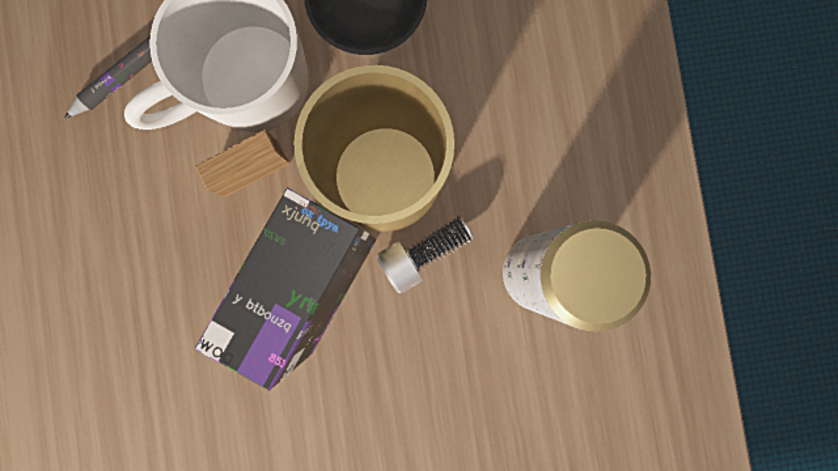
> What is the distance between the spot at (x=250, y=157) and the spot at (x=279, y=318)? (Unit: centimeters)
13.3
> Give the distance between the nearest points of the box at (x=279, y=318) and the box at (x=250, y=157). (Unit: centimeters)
4.0
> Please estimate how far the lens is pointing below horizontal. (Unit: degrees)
87
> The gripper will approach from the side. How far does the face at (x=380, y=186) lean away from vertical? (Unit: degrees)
90
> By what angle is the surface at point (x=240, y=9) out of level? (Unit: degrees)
85
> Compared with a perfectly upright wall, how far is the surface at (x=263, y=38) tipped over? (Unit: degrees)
90
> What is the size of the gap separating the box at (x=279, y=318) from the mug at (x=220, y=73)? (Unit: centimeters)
6.1
